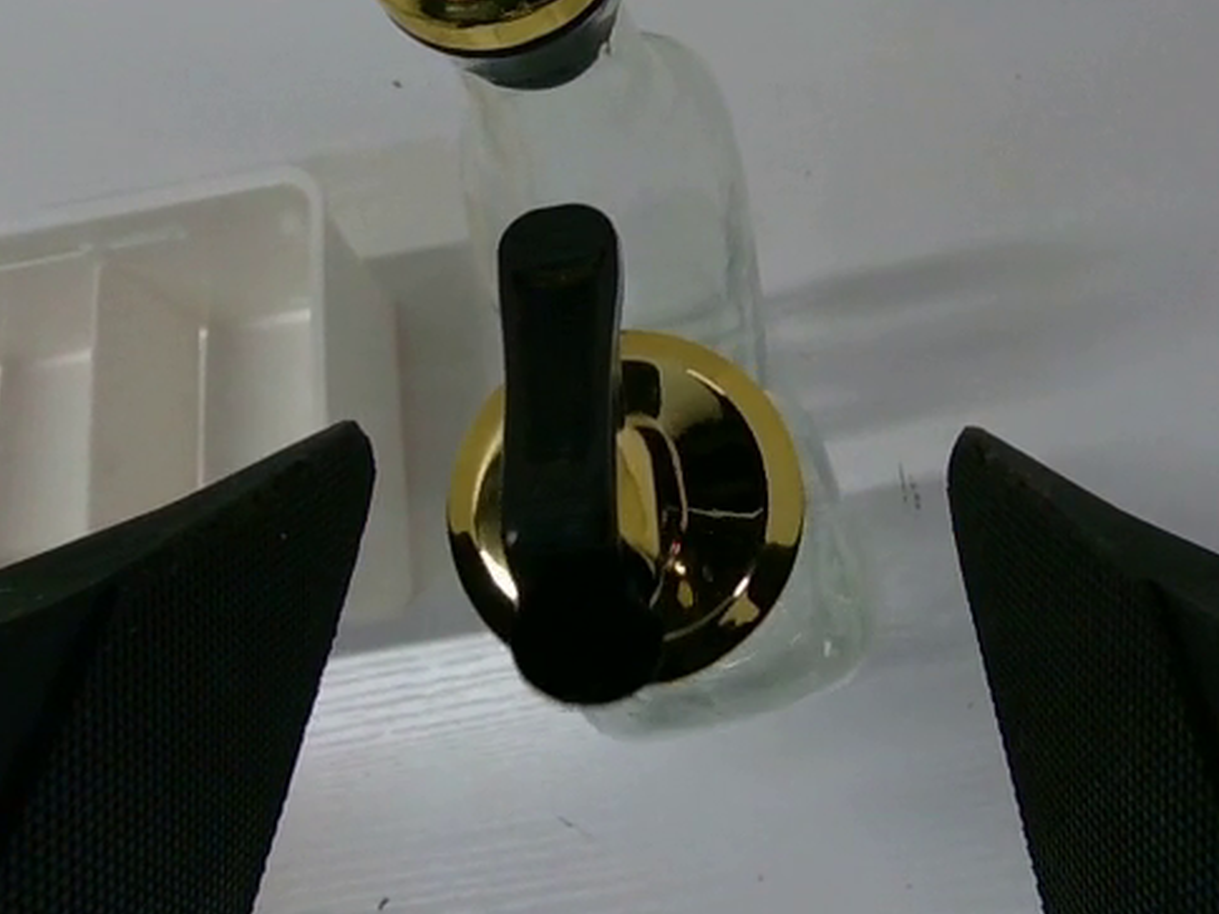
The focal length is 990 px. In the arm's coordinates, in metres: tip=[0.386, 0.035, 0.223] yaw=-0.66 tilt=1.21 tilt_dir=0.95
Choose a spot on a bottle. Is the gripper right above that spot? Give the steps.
Bottle: at (618, 517)
Going straight down, the gripper lands at: (655, 449)
Error right in the image ≈ 0.011 m, ignoring height (the point only appears left of the landing spot because of the viewpoint)
Error up in the image ≈ -0.022 m
Image right, in the arm's axes = (cos(yaw), sin(yaw)) = (cos(-0.66), sin(-0.66)) = (0.790, -0.613)
Image up, in the arm's axes = (-sin(yaw), cos(yaw)) = (0.613, 0.790)
Move = error right * image right + error up * image up = 0.011 * (0.790, -0.613) + (-0.022) * (0.613, 0.790) = (-0.005, -0.024) m
New position = tip + move = (0.386, 0.035) + (-0.005, -0.024) = (0.381, 0.011) m
Distance to move = sqrt((-0.005)^2 + (-0.024)^2) = 0.025 m
Lined up (within 0.02 m)? 0.025 >= 0.02, so no
